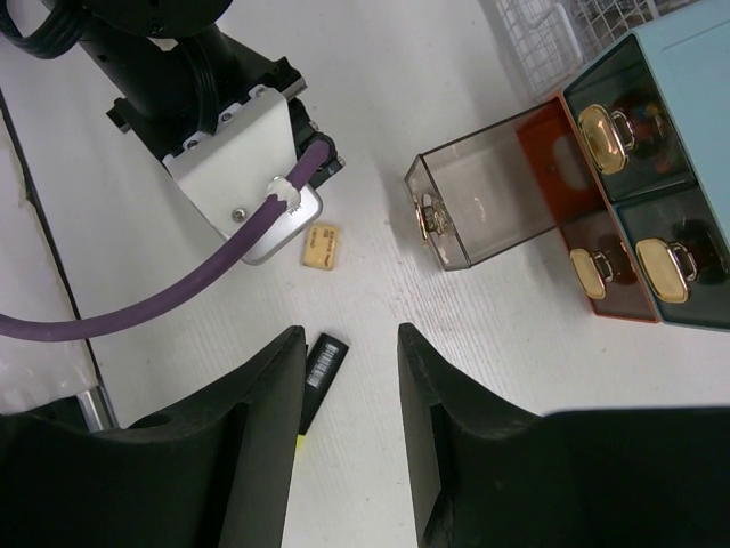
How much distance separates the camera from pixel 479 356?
0.354 meters

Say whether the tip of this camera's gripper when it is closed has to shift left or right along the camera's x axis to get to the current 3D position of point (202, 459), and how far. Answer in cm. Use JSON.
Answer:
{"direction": "left", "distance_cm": 1.6}

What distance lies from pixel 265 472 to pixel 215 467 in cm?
3.1

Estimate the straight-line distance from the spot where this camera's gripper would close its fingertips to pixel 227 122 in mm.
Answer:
109

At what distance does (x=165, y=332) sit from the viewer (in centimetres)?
33.5

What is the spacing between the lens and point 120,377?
13.04 inches

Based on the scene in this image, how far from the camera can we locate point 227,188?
0.175 meters

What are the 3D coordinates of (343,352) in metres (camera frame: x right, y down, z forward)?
(-0.017, 0.056, 0.336)

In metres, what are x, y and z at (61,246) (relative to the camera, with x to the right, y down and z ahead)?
(-0.227, -0.023, 0.330)

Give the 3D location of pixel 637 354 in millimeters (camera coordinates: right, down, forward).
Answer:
(221, 63, 365)

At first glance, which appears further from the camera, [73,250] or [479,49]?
[479,49]

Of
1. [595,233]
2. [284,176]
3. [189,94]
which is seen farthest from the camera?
[595,233]

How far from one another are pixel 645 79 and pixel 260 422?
0.241 meters

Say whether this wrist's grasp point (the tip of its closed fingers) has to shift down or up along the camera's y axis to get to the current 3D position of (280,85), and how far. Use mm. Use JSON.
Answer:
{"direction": "up", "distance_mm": 110}

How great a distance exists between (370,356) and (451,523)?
11.11 inches

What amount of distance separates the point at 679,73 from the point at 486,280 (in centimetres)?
18.2

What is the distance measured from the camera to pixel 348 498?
0.343 m

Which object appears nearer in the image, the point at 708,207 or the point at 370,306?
the point at 708,207

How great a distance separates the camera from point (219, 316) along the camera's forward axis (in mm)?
338

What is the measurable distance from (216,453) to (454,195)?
1.043 feet

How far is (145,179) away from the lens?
336 mm

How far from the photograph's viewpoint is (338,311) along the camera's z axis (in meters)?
0.346

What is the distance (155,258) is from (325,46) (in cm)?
20.9

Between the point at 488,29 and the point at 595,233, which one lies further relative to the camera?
the point at 488,29

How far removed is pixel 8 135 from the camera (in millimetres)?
329

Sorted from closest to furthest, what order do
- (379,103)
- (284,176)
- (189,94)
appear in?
(284,176)
(189,94)
(379,103)

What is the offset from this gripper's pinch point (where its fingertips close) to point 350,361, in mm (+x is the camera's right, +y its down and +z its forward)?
(-7, 45, 197)
